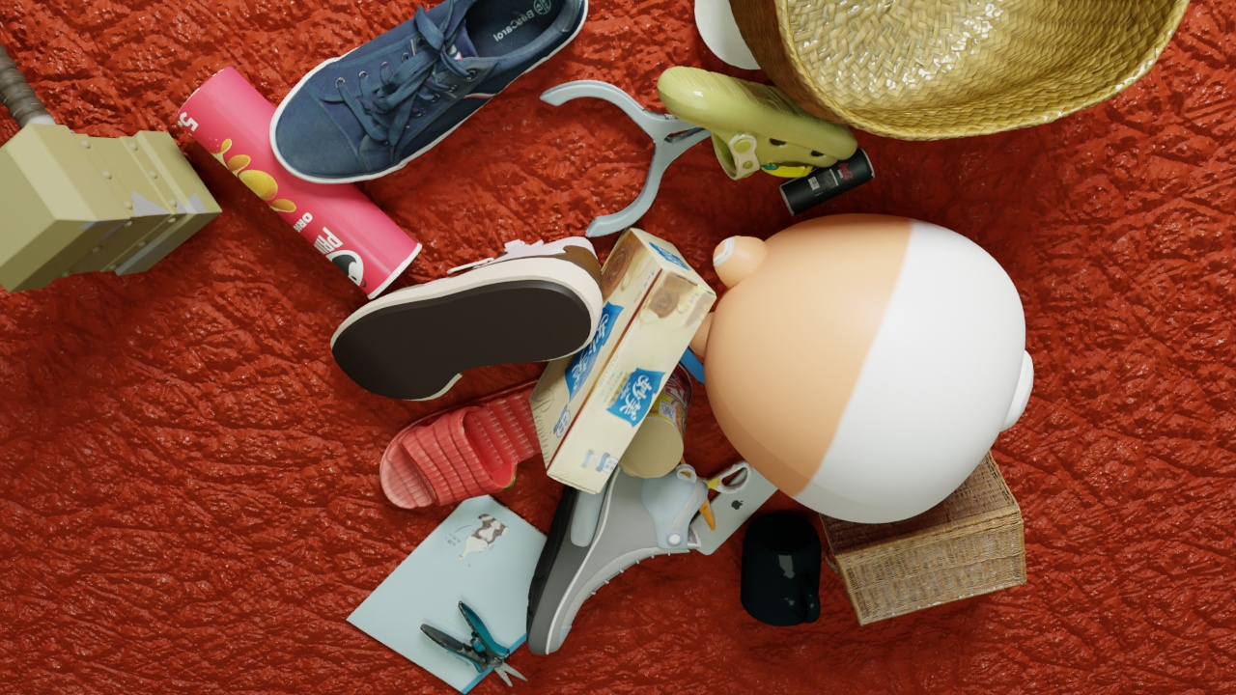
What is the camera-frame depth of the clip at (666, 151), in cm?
81.0
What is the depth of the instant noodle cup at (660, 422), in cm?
87.1
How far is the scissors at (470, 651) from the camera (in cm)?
104.6
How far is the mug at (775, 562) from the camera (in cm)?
95.1
